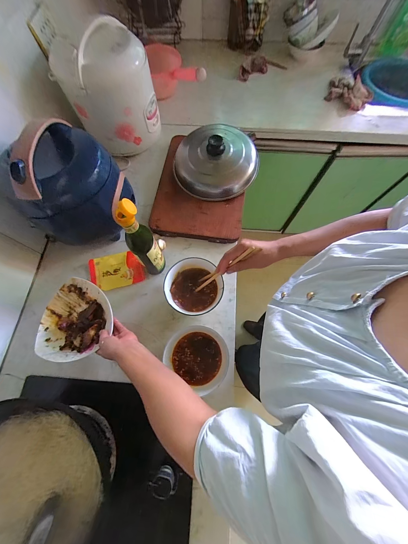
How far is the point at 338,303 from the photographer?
0.768 feet

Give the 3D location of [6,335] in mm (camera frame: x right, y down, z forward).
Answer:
(-498, 161, 504)

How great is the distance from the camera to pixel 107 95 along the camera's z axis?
0.542 meters

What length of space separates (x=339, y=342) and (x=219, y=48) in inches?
59.39

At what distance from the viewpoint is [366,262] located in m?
0.231

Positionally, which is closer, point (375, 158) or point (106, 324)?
point (106, 324)

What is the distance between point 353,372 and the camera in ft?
0.561

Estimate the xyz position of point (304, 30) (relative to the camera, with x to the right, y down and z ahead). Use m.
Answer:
(0.435, -1.043, 0.862)

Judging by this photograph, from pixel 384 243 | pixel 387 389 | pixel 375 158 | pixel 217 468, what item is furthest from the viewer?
pixel 375 158

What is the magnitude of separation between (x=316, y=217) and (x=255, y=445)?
1.341m

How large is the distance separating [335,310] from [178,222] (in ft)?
1.544

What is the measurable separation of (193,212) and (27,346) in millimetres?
570

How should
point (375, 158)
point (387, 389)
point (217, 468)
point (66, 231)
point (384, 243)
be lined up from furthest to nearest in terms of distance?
point (375, 158)
point (66, 231)
point (384, 243)
point (217, 468)
point (387, 389)

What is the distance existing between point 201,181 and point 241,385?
111.6 centimetres

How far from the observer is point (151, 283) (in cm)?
56.7

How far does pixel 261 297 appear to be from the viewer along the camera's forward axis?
1270 millimetres

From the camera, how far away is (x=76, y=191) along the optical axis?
0.446 metres

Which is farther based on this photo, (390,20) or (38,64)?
(390,20)

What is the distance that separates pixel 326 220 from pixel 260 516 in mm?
1418

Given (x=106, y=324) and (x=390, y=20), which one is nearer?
(x=106, y=324)

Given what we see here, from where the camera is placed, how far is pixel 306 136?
2.591 ft

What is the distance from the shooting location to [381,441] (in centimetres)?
13.0

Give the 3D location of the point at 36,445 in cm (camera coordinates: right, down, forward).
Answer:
(-30.9, 32.0, 36.7)
